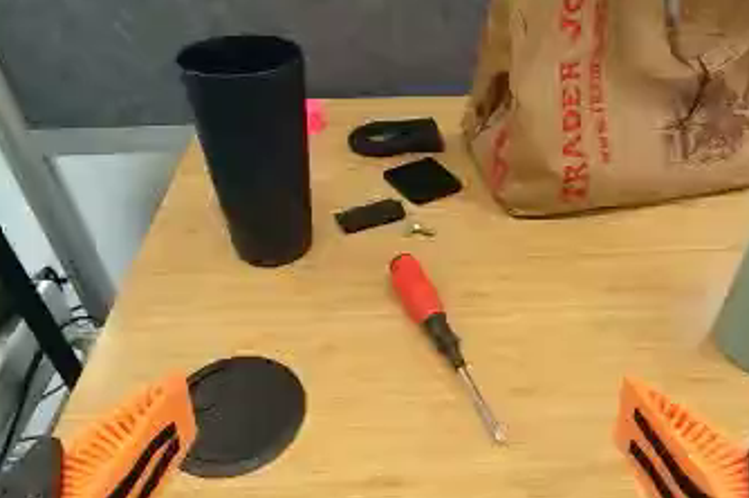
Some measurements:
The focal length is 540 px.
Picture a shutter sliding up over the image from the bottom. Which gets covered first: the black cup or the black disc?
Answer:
the black disc
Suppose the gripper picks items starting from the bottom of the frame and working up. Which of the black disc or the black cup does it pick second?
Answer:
the black cup
